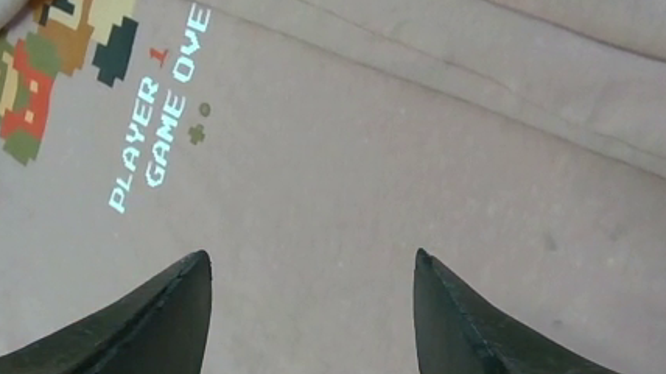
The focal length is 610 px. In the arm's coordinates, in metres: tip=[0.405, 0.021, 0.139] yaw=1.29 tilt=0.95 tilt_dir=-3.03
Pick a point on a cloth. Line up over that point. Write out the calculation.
Cloth: pixel (304, 66)
Going straight down, the gripper lands at: (461, 227)
Error right in the picture ≈ -0.075 m
Error up in the picture ≈ 0.074 m
Picture right, in the arm's axes = (cos(yaw), sin(yaw)) = (cos(1.29), sin(1.29)) = (0.277, 0.961)
Picture up, in the arm's axes = (-sin(yaw), cos(yaw)) = (-0.961, 0.277)
Move = error right * picture right + error up * picture up = -0.075 * (0.277, 0.961) + 0.074 * (-0.961, 0.277) = (-0.092, -0.052) m
Target = tip + move = (0.405, 0.021) + (-0.092, -0.052) = (0.313, -0.031) m
Length of the move = sqrt((-0.092)^2 + (-0.052)^2) = 0.106 m
Already lined up (within 0.02 m)? 0.106 >= 0.02, so no
